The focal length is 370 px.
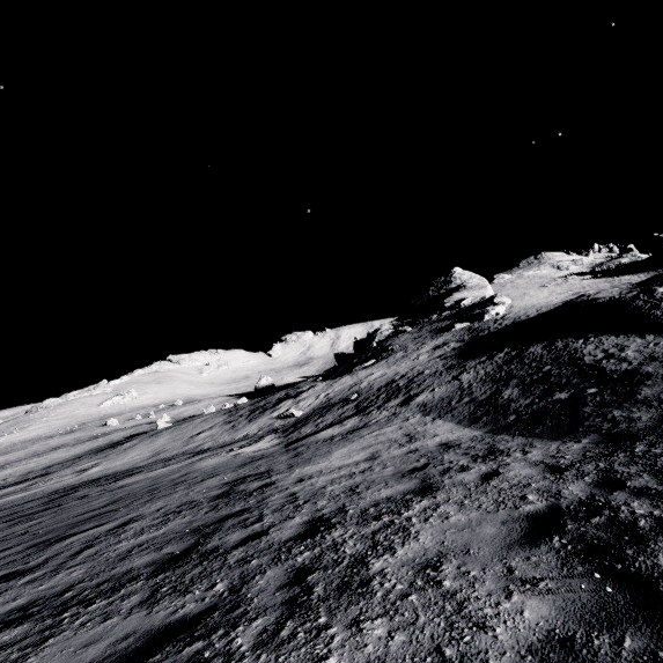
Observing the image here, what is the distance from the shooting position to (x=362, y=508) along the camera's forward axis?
593 centimetres

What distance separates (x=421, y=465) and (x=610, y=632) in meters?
6.20

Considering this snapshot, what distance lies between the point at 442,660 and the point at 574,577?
1374mm

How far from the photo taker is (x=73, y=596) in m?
5.09

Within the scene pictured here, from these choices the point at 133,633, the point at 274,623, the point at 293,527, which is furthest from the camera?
the point at 293,527

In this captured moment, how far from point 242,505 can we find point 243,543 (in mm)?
2734

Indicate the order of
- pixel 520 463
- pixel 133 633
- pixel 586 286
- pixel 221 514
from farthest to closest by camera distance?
pixel 586 286 > pixel 221 514 > pixel 520 463 > pixel 133 633

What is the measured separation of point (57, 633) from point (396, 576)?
378 centimetres

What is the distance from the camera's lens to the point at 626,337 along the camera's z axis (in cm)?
1586

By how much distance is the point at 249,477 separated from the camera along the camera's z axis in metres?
11.3

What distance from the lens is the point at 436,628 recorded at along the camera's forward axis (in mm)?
2603

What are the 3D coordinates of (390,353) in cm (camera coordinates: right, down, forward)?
(692, 274, 4264)

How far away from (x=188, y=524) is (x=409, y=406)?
12.7 meters

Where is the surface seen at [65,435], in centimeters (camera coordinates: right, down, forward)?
(-5028, 2009, 7188)

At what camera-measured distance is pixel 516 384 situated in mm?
15040

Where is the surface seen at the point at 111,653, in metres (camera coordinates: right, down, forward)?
(-2.00, 2.95, 3.38)

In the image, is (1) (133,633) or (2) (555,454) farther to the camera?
(2) (555,454)

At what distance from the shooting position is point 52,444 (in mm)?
59666

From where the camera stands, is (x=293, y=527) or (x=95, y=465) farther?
(x=95, y=465)

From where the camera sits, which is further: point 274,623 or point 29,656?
point 29,656

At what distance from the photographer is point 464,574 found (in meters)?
3.26

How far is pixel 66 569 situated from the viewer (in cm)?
638

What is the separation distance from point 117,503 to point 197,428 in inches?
852
